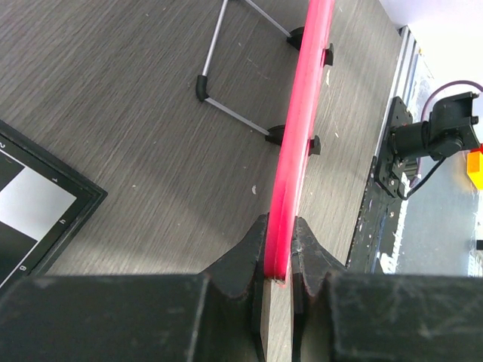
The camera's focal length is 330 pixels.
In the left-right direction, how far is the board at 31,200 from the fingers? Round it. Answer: 16 cm left
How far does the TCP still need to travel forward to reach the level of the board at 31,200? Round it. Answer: approx. 5 cm
